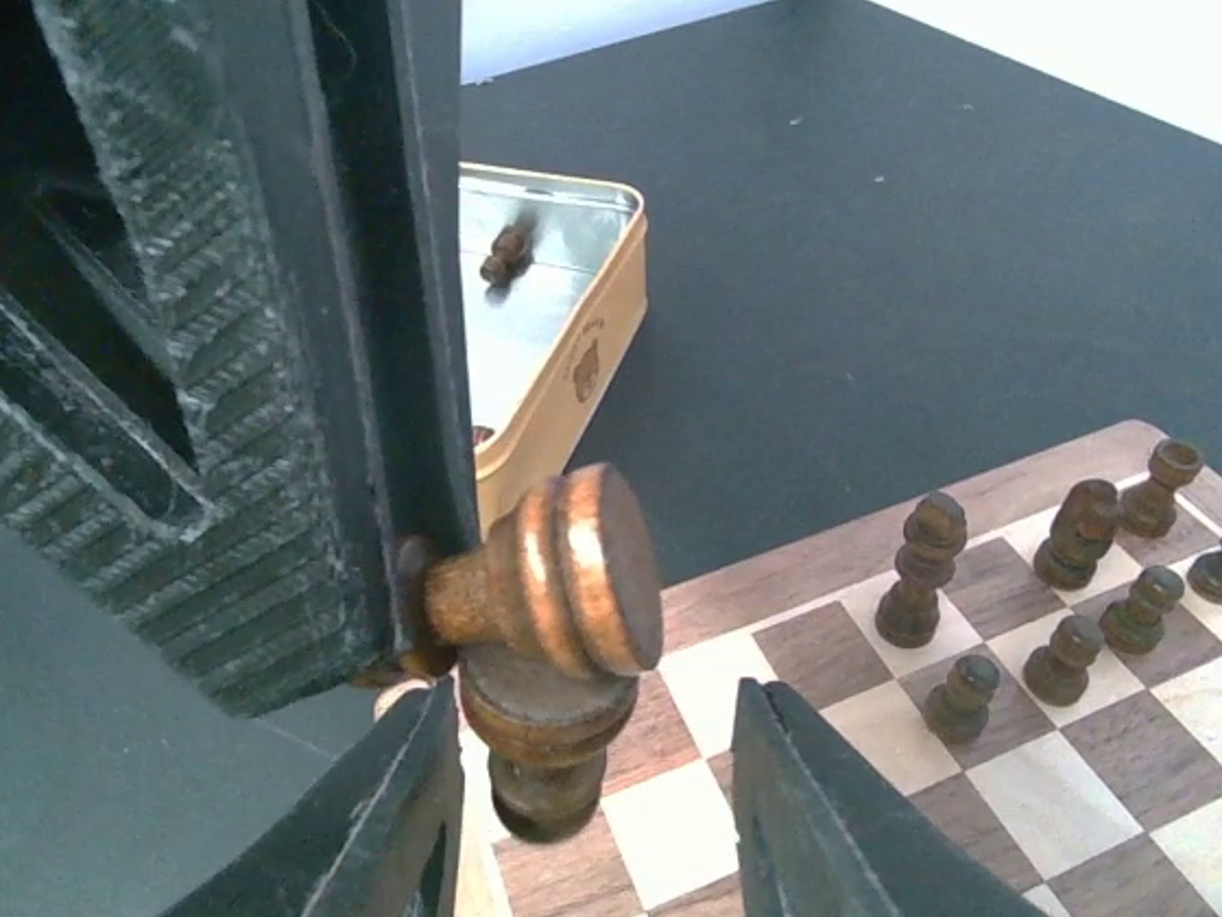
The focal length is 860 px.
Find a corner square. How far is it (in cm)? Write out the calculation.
Location: (675, 830)
Edge pixels: (653, 777), (697, 886)
Apparent span = sqrt((697 - 653)**2 + (886 - 777)**2) = 118 px
Physical span ~ 2.9 cm
Distance = focal length * physical span / apparent span = 860 * 2.9 / 118 = 21.1 cm
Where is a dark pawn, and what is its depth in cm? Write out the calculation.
Location: (937, 529)
Edge pixels: (896, 561), (950, 579)
Apparent span = sqrt((950 - 896)**2 + (579 - 561)**2) = 57 px
Physical span ~ 1.5 cm
Distance = focal length * physical span / apparent span = 860 * 1.5 / 57 = 22.6 cm
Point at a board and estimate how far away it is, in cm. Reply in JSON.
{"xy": [1127, 804], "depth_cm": 21.5}
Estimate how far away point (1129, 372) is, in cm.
36.2
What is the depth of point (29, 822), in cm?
25.9
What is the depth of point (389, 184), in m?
0.071
